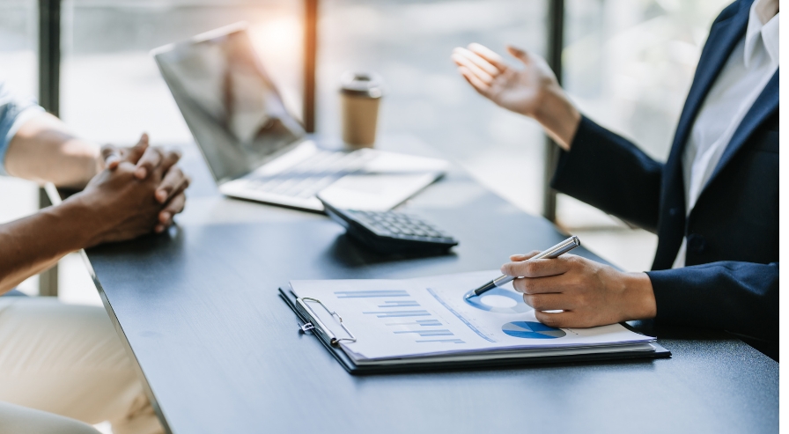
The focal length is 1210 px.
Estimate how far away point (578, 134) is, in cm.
147.1
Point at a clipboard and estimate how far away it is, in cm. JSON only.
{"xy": [416, 367], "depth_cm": 101.6}
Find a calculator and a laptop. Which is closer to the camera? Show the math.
Calculator: at (391, 231), depth ≈ 130.9 cm
Laptop: at (273, 134), depth ≈ 168.5 cm
Comparison: 130.9 < 168.5
Closer to the camera: calculator
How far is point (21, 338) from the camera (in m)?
1.401
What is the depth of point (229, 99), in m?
1.604
